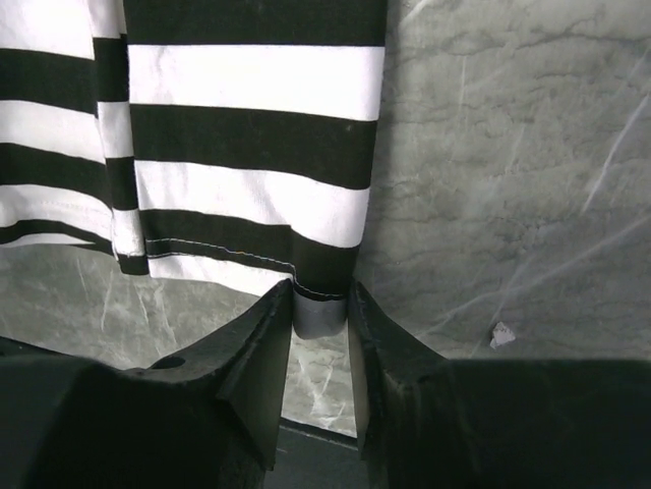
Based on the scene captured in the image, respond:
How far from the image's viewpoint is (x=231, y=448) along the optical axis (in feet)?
0.218

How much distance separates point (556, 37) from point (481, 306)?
80 mm

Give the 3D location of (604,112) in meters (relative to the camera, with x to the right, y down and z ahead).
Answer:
(0.067, -0.032, 0.098)

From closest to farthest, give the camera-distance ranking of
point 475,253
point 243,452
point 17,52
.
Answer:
point 243,452 → point 475,253 → point 17,52

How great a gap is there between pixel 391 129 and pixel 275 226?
0.051m

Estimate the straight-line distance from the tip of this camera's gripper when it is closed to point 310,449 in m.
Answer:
0.102

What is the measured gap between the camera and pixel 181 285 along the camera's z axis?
18.8 centimetres

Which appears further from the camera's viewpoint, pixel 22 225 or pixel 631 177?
pixel 22 225

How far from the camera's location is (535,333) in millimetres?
131

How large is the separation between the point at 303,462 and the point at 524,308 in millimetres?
146

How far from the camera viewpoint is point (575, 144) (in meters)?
0.104

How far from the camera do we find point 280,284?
14.2 centimetres

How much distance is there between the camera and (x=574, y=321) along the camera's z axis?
124mm

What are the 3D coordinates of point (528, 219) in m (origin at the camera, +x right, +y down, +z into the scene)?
(0.057, -0.007, 0.116)

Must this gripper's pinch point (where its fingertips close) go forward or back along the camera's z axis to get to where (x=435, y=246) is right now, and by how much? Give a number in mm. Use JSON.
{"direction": "back", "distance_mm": 19}

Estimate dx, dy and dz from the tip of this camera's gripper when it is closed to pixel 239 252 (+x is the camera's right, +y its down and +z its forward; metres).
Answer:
(-0.030, -0.015, 0.001)

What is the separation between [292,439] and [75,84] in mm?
186

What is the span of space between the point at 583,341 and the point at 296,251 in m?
0.097

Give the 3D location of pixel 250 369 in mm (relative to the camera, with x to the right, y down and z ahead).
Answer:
(-17, 25, 80)

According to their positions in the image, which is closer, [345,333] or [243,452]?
[243,452]

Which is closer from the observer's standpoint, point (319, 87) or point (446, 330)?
point (319, 87)

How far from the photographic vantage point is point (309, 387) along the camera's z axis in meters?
0.184

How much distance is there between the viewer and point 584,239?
112 mm

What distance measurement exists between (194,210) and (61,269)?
12.7cm

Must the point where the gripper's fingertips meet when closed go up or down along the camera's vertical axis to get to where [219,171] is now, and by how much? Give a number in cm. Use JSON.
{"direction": "up", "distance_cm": 4.3}

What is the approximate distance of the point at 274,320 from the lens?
107mm

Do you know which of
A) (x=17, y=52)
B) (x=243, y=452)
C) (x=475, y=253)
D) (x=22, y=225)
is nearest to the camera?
(x=243, y=452)
